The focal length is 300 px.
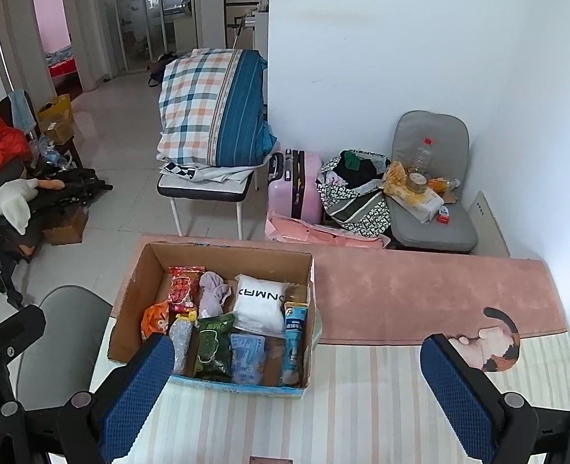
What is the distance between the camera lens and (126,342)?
18.08 inches

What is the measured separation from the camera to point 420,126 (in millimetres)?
1152

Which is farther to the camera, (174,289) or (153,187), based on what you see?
(153,187)

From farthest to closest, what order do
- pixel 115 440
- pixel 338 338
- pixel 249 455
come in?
pixel 338 338 → pixel 249 455 → pixel 115 440

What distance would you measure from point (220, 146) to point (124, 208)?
1009 mm

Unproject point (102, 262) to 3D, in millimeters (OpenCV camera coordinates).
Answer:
(-1072, 162, 1506)

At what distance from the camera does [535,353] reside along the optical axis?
1.626ft

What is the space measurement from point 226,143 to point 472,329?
1.108 meters

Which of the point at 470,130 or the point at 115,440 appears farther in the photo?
the point at 470,130

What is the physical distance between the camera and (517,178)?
2.823 ft

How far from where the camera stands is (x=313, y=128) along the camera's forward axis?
1.294 metres

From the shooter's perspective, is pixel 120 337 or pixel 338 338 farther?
pixel 338 338

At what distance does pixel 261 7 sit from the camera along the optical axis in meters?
1.980

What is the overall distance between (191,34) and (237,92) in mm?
3194

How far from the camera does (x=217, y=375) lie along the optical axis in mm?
463

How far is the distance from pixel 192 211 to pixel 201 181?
55.8 cm

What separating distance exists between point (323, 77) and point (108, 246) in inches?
58.92

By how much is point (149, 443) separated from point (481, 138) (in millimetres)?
1587

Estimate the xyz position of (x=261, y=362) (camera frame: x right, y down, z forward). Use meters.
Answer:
(-0.044, 0.230, 0.491)

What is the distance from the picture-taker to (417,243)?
1108mm

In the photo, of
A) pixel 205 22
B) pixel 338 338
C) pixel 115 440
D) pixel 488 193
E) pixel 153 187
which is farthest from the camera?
pixel 205 22

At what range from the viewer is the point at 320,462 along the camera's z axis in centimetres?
39.6

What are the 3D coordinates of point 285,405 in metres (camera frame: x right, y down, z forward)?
(-0.001, 0.307, 0.465)
